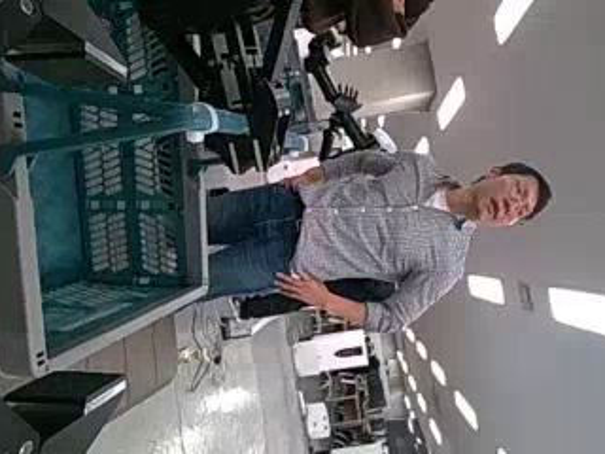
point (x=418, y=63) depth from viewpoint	18 feet
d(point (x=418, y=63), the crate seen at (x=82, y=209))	19 feet
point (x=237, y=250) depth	5 feet
